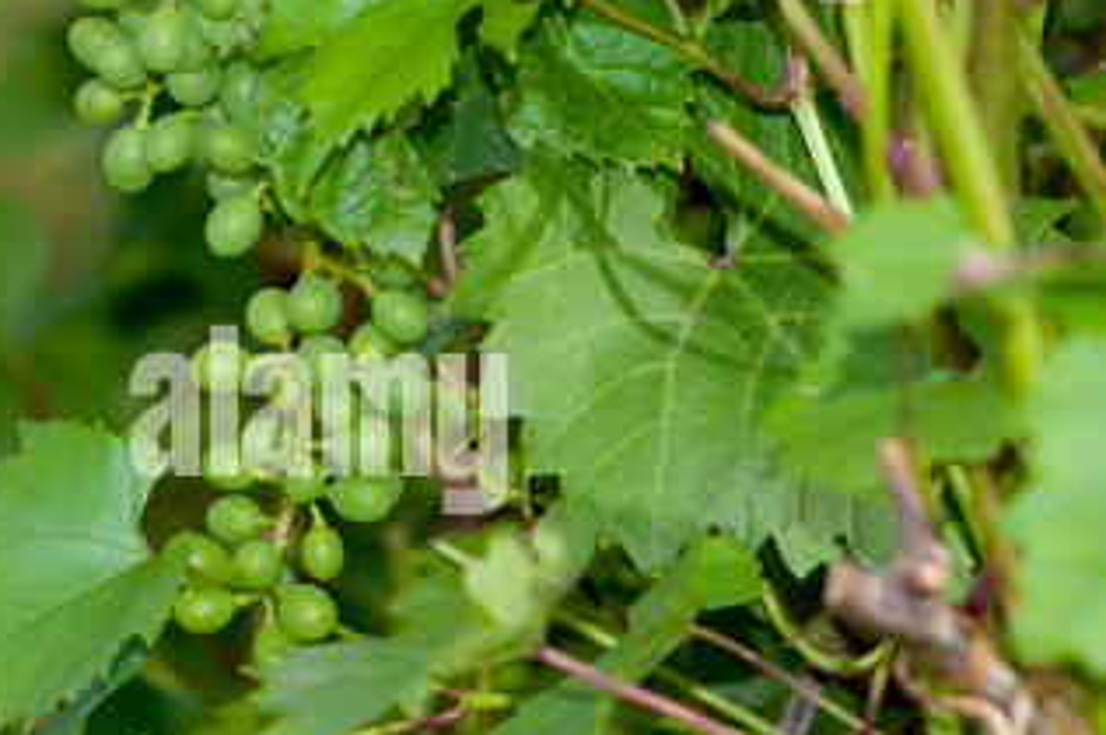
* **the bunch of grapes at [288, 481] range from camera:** 63.3 cm.
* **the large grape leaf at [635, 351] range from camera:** 64.1 cm.
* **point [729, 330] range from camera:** 64.1 cm.
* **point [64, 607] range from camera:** 65.3 cm.
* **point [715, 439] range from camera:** 62.8 cm.
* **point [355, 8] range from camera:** 60.4 cm.
